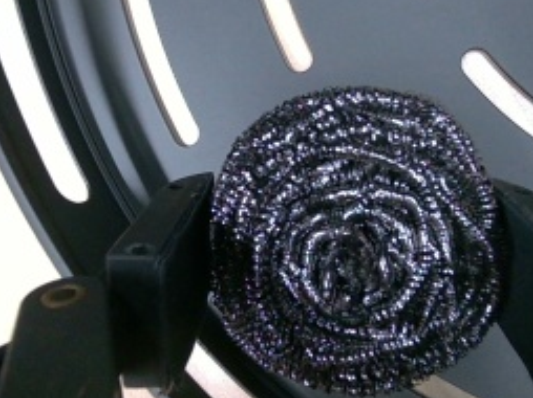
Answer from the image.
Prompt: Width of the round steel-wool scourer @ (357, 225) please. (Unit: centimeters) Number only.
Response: 4.5

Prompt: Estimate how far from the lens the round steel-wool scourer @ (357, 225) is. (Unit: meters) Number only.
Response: 0.063

